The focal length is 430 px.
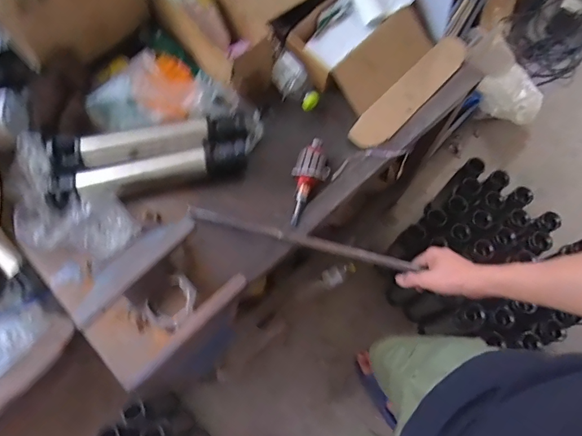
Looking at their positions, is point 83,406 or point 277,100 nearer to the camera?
point 277,100

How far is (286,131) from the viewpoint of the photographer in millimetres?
894

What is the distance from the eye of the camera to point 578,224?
1.908 m

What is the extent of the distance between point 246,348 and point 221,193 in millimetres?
732

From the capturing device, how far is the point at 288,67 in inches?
35.53

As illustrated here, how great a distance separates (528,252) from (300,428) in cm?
87.5

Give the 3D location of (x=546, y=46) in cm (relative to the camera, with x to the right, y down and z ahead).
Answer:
(123.3, -82.8, 209.7)

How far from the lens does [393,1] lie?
0.942 meters

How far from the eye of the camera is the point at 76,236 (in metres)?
0.664

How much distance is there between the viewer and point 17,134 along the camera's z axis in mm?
794

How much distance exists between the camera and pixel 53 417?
1.268 m

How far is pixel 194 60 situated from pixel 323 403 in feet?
3.635

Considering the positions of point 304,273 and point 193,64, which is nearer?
point 193,64

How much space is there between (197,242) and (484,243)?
2.758ft

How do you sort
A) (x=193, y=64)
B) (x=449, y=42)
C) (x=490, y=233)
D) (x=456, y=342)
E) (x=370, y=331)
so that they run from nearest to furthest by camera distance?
1. (x=456, y=342)
2. (x=193, y=64)
3. (x=449, y=42)
4. (x=490, y=233)
5. (x=370, y=331)

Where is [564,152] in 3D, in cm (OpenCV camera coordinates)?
(111.6, -26.7, 177.4)

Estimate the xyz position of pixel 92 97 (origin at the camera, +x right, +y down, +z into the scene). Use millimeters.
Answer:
(-377, -228, 796)

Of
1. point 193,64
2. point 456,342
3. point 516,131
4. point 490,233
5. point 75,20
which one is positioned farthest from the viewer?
point 516,131

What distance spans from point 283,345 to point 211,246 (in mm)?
695

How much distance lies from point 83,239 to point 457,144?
1.511 meters

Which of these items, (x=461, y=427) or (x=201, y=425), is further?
(x=201, y=425)

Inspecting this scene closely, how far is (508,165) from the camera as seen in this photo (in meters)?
1.842

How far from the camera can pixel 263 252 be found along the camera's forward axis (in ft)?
2.677
